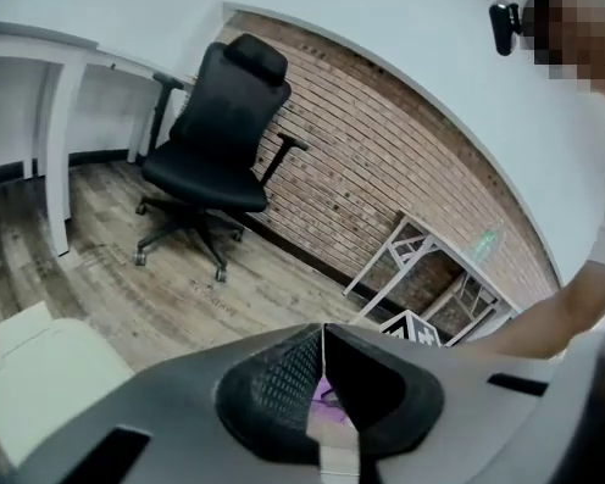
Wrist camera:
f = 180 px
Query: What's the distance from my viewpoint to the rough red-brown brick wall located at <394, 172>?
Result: 105.9 centimeters
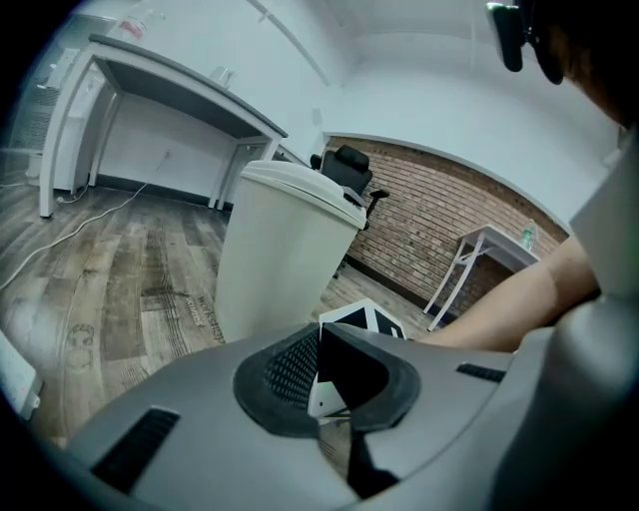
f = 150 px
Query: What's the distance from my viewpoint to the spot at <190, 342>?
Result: 23.9 centimeters
